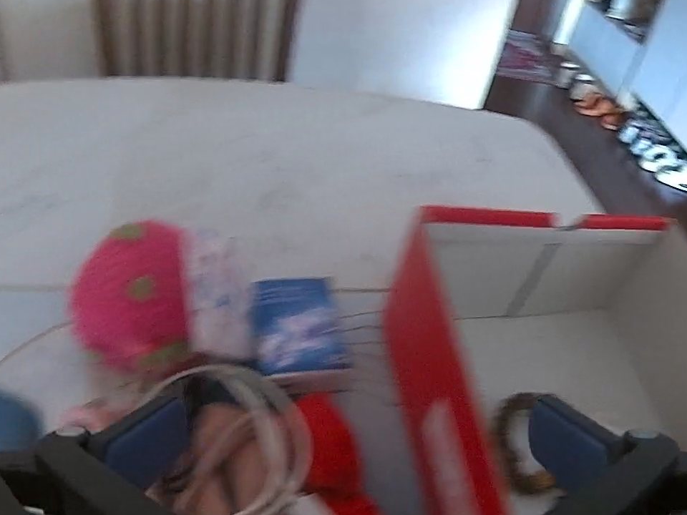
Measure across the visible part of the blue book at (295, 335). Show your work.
Actual size: about 5.3 cm
Edge pixels: (254, 340), (340, 330)
Size in the image = sqrt((340 - 254)^2 + (340 - 330)^2) = 87 px
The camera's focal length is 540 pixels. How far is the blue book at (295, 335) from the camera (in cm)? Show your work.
Depth = focal length * actual size / size in the image = 540 * 5.3 / 87 = 32.9 cm
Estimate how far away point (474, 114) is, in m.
0.593
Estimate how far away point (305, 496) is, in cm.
24.2
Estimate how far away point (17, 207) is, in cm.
38.2
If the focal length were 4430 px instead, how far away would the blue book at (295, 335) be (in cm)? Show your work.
Depth = focal length * actual size / size in the image = 4430 * 5.3 / 87 = 269.9 cm
